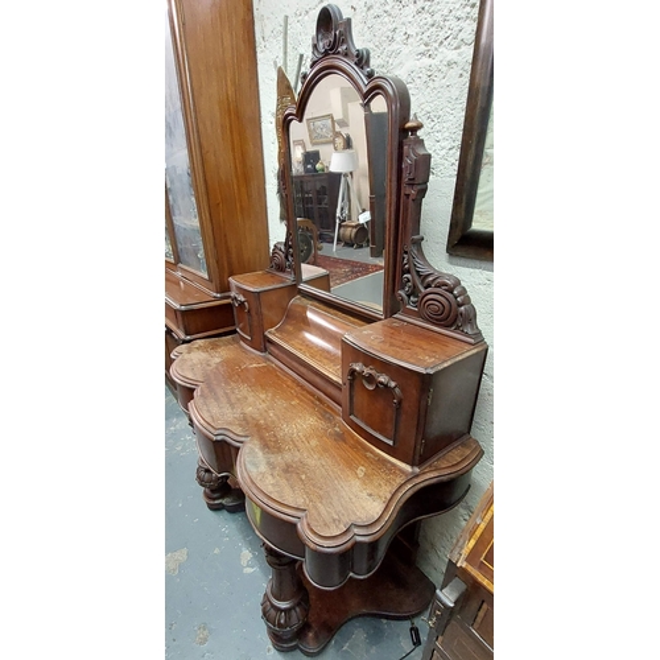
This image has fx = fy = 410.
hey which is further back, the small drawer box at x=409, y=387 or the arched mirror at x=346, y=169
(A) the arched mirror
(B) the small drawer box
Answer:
A
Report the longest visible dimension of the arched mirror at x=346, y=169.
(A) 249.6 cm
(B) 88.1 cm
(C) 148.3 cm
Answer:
B
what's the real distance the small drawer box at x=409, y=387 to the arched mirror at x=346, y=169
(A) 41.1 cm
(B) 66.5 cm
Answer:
B
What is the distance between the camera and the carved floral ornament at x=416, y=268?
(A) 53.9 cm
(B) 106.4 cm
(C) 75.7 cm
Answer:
B
